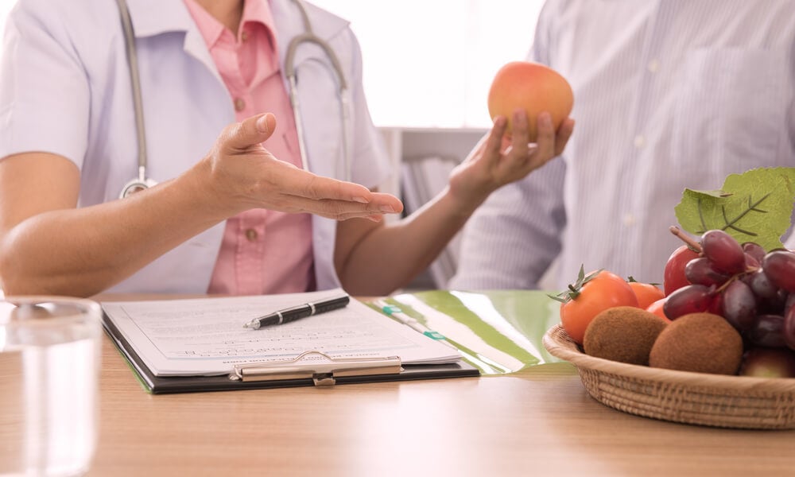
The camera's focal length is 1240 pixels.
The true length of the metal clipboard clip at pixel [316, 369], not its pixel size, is 116mm.
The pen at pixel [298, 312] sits 967mm from the camera.
